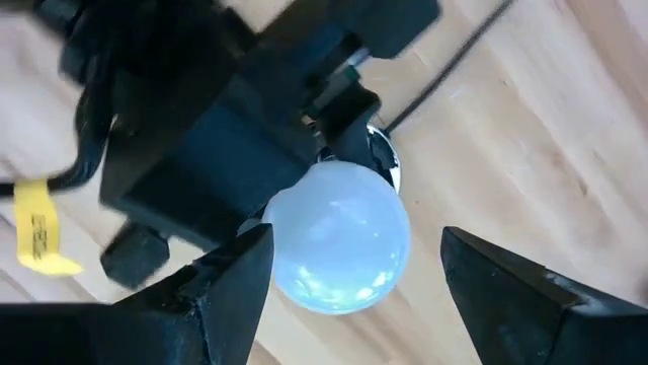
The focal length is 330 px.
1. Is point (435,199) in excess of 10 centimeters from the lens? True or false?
true
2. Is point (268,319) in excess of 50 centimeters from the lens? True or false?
false
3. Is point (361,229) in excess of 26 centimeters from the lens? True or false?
false
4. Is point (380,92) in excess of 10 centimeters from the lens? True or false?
true
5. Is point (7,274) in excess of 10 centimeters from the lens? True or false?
true
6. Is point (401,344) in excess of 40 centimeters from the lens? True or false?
false
